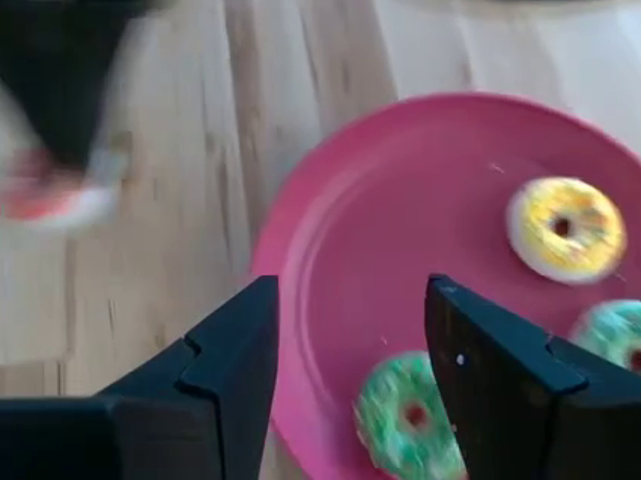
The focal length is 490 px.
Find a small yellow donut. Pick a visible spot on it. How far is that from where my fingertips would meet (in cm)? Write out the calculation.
Where the fingertips would meet: pixel (356, 292), depth ≈ 10.9 cm
Small yellow donut: pixel (565, 223), depth ≈ 21.5 cm
Forward = object depth - fingertip depth = 21.5 - 10.9 = 10.6 cm
Right of the fingertips ≈ 10.3 cm
Down from the fingertips ≈ -1.2 cm
Straight-line distance = √(forward² + right² + down²) = √(10.6² + 10.3² + (-1.2)²) = 14.8 cm
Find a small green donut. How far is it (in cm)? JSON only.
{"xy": [635, 334], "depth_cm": 19.2}
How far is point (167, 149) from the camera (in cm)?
25.4
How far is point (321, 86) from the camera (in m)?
0.262
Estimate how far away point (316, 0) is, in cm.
28.1
